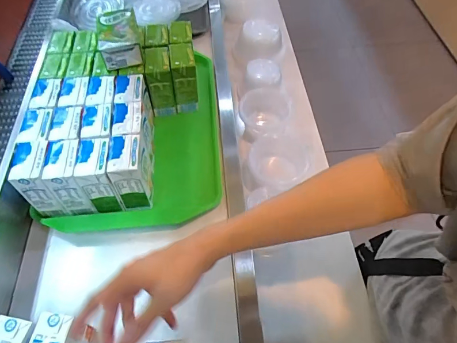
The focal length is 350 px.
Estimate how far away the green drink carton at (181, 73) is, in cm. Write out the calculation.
Endpoints: (180, 43), (188, 111)
Real size ~ 12.4 cm
Size in pixels = sqrt((188 - 180)**2 + (111 - 43)**2) = 68 px
Depth = focal length * real size / size in pixels = 350 * 12.4 / 68 = 63.8 cm
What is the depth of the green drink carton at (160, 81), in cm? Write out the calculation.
Endpoints: (154, 47), (163, 114)
Real size ~ 12.3 cm
Size in pixels = sqrt((163 - 154)**2 + (114 - 47)**2) = 68 px
Depth = focal length * real size / size in pixels = 350 * 12.3 / 68 = 63.3 cm
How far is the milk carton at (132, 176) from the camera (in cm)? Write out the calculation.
Endpoints: (130, 134), (130, 209)
Real size ~ 11.0 cm
Size in pixels = 209 - 134 = 75 px
Depth = focal length * real size / size in pixels = 350 * 11.0 / 75 = 51.3 cm
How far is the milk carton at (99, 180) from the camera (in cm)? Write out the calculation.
Endpoints: (87, 139), (101, 212)
Real size ~ 11.0 cm
Size in pixels = sqrt((101 - 87)**2 + (212 - 139)**2) = 74 px
Depth = focal length * real size / size in pixels = 350 * 11.0 / 74 = 52.0 cm
